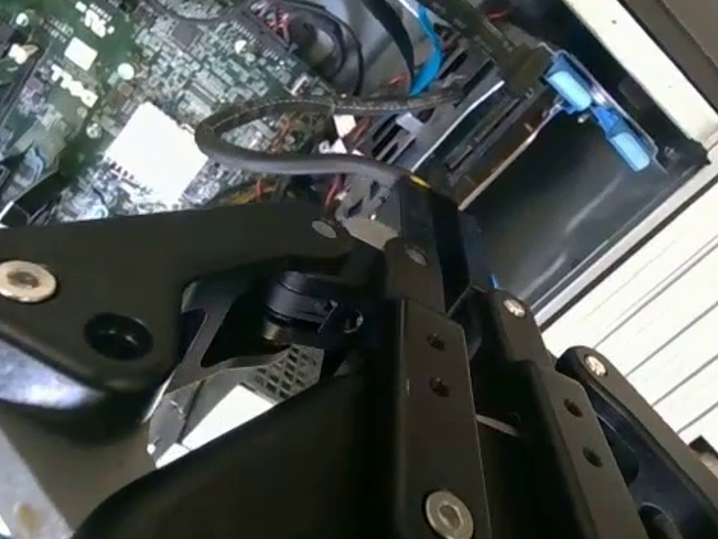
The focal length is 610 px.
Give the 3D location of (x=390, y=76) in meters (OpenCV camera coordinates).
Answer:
(0.018, -0.107, 0.331)

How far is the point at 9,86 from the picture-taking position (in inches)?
13.06

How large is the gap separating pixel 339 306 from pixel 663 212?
0.14m

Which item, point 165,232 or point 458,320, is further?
point 458,320

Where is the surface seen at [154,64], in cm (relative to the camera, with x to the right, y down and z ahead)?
(-11.1, -11.1, 33.2)

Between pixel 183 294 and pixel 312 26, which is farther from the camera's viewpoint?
pixel 312 26

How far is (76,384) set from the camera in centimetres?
6.9

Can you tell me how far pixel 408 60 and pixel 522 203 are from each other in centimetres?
9.4

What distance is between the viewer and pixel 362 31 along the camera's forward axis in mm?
324

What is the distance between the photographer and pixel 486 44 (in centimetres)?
16.4

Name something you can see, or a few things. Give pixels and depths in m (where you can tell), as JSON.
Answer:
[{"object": "motherboard", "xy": [76, 23], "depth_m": 0.324}, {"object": "black disk wire", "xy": [280, 107]}]

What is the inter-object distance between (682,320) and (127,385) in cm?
42.8

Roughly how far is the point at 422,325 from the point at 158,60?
0.29m

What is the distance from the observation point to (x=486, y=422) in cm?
9.7

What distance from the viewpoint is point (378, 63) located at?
33.0 centimetres

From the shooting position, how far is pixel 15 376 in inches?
2.76

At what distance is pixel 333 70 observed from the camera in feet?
1.08

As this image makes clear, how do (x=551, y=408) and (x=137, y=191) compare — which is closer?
(x=551, y=408)
